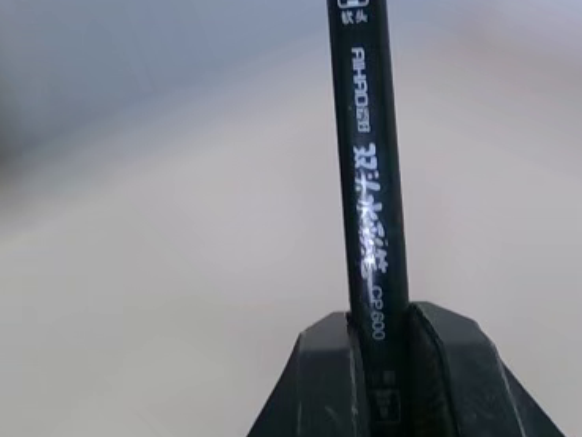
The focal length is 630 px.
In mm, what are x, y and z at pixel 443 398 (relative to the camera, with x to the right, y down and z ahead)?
(17, 20, 69)

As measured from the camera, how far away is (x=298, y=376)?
0.246ft

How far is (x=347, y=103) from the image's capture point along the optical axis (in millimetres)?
99

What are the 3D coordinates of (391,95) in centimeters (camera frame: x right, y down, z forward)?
(1.6, -1.9, 10.0)

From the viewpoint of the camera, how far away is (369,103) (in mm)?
98

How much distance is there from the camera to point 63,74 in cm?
90.0

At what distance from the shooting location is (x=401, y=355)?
91mm

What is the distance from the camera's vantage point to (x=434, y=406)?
0.07 m

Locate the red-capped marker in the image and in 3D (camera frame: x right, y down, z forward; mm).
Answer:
[368, 190], at (12, -4, 97)

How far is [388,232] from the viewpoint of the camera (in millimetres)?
95

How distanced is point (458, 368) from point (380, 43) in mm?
53

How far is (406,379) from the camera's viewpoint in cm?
9.0

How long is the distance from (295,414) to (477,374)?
22 mm
